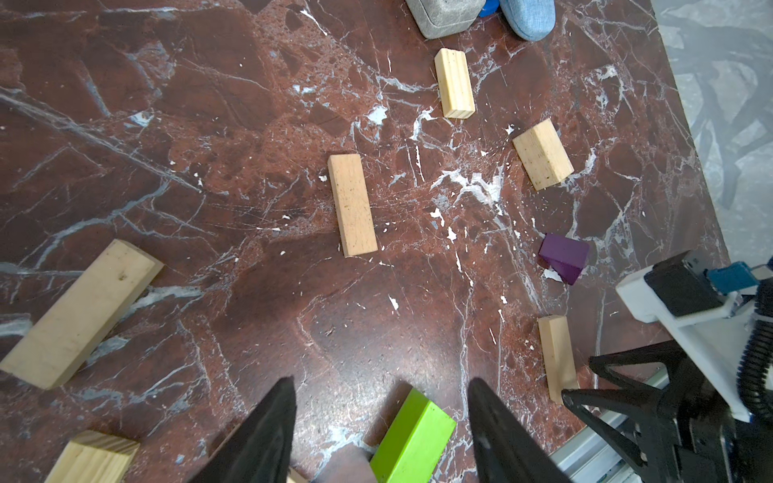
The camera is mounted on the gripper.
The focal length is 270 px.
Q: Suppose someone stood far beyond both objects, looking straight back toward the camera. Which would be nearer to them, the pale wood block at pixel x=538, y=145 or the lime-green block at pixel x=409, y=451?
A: The pale wood block
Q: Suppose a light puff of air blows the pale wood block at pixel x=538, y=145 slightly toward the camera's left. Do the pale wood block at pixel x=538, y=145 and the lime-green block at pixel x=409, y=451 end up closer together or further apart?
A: Closer together
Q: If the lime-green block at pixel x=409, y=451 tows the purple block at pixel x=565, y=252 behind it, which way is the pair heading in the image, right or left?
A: Left
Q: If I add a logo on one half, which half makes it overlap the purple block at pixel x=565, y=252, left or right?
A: Right
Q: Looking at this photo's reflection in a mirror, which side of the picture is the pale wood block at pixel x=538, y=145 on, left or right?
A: Left
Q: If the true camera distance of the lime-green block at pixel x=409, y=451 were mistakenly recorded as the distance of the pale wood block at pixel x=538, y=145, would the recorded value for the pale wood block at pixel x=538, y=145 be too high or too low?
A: Too low
